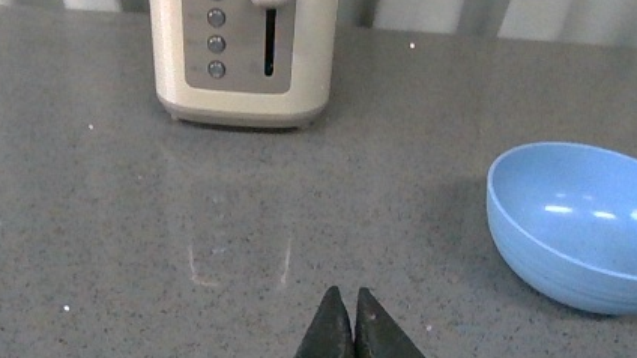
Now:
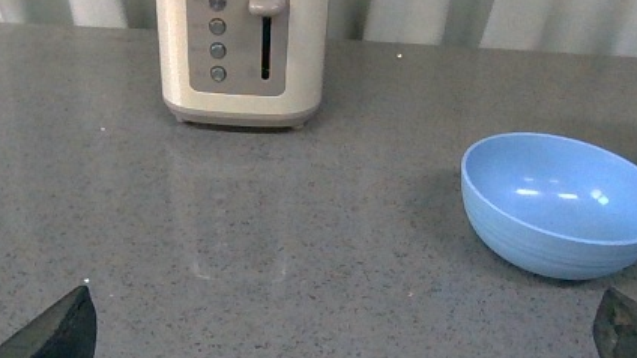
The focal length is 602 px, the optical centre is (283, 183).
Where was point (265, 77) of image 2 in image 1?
[268, 73]
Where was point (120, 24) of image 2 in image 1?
[113, 8]
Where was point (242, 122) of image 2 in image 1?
[242, 122]
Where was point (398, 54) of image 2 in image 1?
[411, 44]
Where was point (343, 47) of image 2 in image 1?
[351, 35]
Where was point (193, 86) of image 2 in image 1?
[189, 82]
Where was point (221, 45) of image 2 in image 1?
[220, 38]
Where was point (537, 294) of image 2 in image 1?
[569, 328]
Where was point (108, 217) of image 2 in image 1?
[94, 231]
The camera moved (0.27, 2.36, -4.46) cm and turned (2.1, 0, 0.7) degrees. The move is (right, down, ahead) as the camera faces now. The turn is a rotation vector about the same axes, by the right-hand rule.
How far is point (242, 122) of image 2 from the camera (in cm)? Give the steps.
In image 1: (242, 122)
Lens distortion: small
With the camera's turn undone = (242, 122) rotated by (-2.1, 0, -0.7) degrees = (242, 145)
Parallax in y = 145 − 122 = 23 px
Pixels from centre = 145 − 183 = -38 px
Depth = (focal length × move down − pixels from centre × move ahead) / parallax = (602 × 2.36 − (-38) × (-4.46)) / 23 = (1420.72 − 169.48) / 23 = 1251.24 / 23 = 54.4 cm
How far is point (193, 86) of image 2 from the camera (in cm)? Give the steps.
In image 1: (189, 82)
Lens distortion: small
With the camera's turn undone = (189, 82) rotated by (-2.1, 0, -0.7) degrees = (188, 106)
Parallax in y = 106 − 86 = 20 px
Pixels from centre = 106 − 183 = -77 px
Depth = (focal length × move down − pixels from centre × move ahead) / parallax = (602 × 2.36 − (-77) × (-4.46)) / 20 = (1420.72 − 343.42) / 20 = 1077.3 / 20 = 53.9 cm
